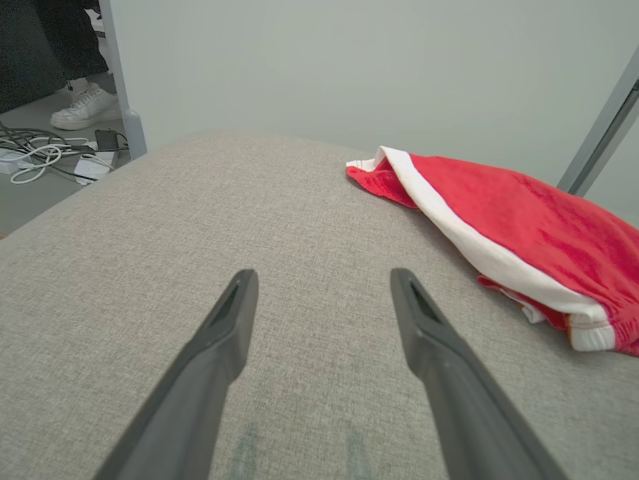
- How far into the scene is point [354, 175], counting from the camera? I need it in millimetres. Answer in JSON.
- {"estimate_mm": 335}
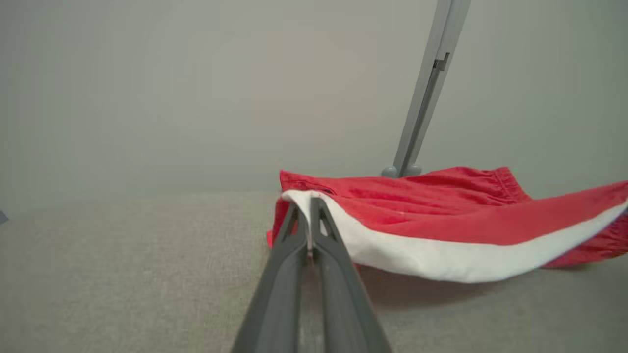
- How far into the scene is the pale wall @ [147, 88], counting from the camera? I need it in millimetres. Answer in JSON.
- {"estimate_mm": 394}
